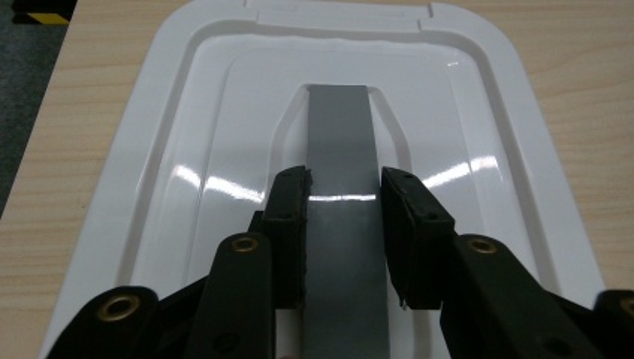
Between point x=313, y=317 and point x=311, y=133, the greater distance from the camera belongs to point x=311, y=133.
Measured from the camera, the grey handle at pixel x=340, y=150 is 11 cm away.
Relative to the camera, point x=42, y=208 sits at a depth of 12 cm.
